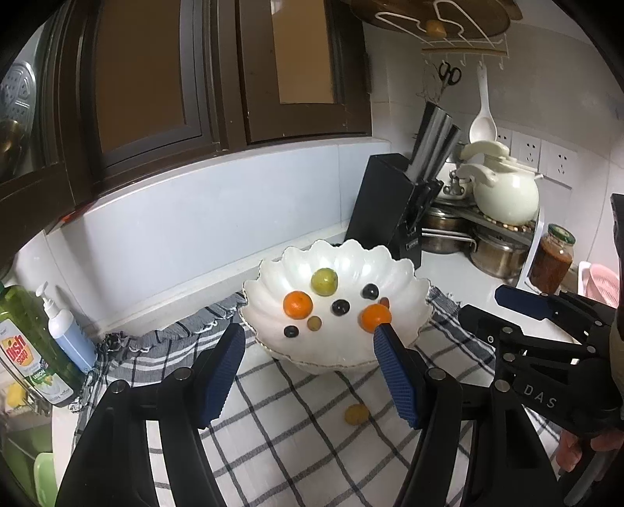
camera depth of the spot at (146, 374): 11.5 inches
measured depth of the yellow fruit @ (356, 413): 9.1 inches
farther object (the spot at (366, 207) | the checked cloth @ (272, 421)): the spot at (366, 207)
the checked cloth @ (272, 421) distance from the spot at (358, 73): 29.6 inches
